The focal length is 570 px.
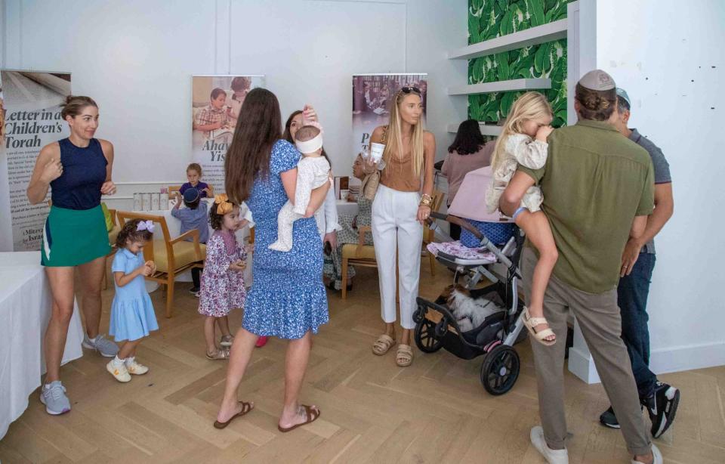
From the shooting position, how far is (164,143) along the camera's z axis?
6.48 meters

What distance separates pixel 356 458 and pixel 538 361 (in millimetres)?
910

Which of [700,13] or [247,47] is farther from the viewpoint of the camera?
[247,47]

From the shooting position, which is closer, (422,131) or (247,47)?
(422,131)

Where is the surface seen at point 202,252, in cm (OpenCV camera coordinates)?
(-135, 17, 481)

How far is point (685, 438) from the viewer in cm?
271

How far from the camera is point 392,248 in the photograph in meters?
3.56

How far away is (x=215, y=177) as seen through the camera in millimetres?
6543

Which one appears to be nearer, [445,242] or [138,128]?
[445,242]

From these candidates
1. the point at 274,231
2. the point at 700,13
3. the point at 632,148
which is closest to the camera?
the point at 632,148

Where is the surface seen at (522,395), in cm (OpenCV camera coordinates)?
(88, 91, 317)

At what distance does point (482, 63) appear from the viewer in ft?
22.3

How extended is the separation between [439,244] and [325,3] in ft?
13.7

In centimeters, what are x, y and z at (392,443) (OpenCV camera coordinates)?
(14, 99, 268)

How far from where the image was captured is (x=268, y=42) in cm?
660

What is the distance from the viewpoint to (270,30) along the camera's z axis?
6.58m

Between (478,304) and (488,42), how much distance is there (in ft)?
12.3

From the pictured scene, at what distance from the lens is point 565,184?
212 cm

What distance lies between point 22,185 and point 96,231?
2.94 meters

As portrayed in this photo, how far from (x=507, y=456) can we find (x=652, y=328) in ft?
4.43

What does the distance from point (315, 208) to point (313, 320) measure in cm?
54

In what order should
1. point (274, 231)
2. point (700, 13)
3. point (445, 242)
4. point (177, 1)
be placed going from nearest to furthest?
point (274, 231) → point (700, 13) → point (445, 242) → point (177, 1)

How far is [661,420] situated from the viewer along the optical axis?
105 inches
